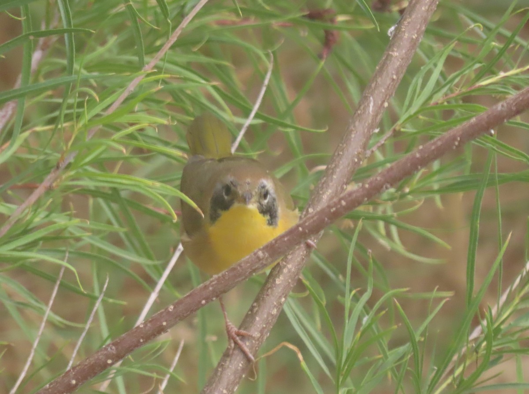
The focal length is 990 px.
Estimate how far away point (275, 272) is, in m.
0.334
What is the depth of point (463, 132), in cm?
25.9
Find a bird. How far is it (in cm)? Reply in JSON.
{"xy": [227, 205], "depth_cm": 41.0}
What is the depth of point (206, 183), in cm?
42.4
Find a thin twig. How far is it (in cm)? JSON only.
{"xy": [256, 104], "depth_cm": 35.5}
